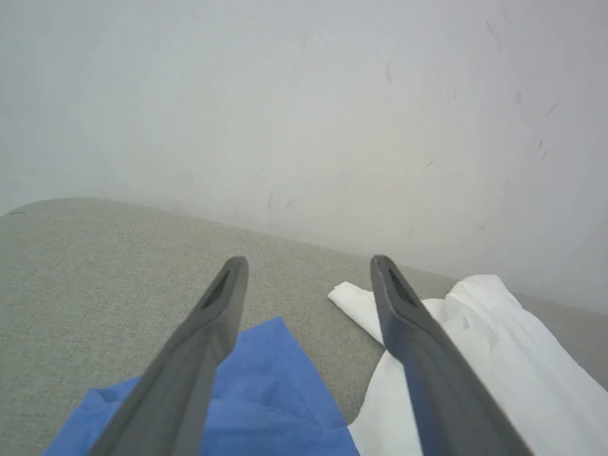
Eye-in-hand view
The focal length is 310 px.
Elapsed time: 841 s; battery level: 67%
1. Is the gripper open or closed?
The gripper is open, with a gap between its two fingers.
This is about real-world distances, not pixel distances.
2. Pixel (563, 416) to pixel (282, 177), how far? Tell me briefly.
The distance is about 17.6 in.
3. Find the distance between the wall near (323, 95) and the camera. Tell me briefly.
Roughly 17.8 in from the viewpoint.
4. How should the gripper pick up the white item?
Pinch a raised fold and lift gently
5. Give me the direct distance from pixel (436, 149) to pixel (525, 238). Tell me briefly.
Close to 10.9 in.
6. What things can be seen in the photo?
Blue cloth, white cloth, grey surface, pale wall, gripper fingers
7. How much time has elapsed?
The elapsed time is 841 s.
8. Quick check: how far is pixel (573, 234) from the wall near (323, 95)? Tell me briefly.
They're about 21.9 in apart.
